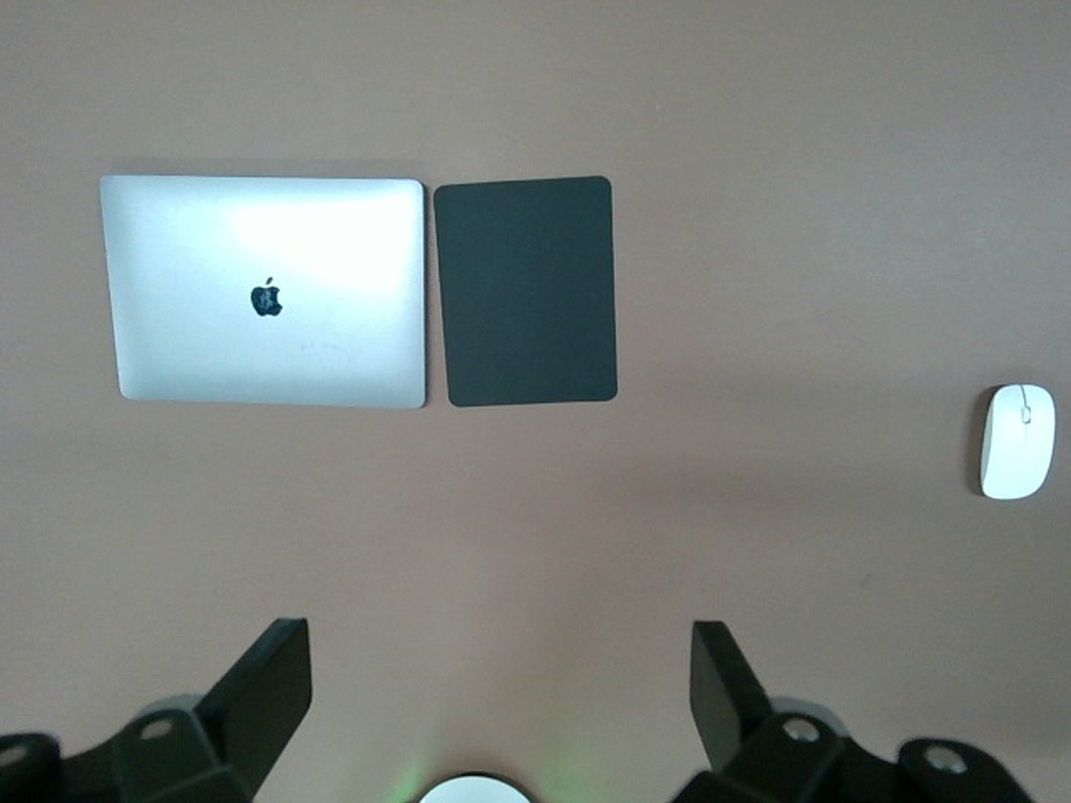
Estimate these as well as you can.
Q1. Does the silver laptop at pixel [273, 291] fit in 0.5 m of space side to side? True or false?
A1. true

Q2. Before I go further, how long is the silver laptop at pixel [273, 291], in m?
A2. 0.302 m

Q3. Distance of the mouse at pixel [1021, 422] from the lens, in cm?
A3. 60.1 cm

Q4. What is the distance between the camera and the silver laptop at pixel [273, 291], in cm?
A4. 61.0 cm

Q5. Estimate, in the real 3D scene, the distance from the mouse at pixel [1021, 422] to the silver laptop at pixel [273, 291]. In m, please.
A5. 0.713 m

